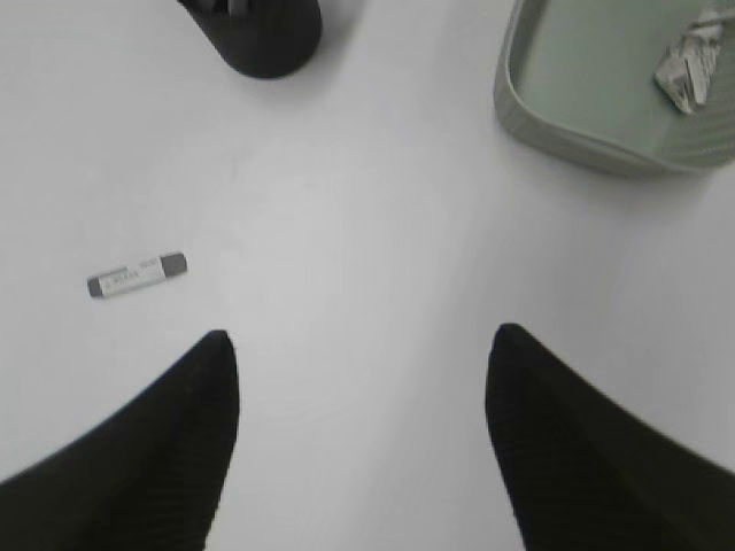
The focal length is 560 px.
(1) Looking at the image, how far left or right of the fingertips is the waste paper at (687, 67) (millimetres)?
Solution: Just about 216 millimetres right.
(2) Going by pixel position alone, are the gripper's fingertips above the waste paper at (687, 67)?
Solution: No.
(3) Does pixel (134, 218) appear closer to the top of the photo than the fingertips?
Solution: Yes.
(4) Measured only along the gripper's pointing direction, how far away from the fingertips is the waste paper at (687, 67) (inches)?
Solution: It's 11.1 inches.
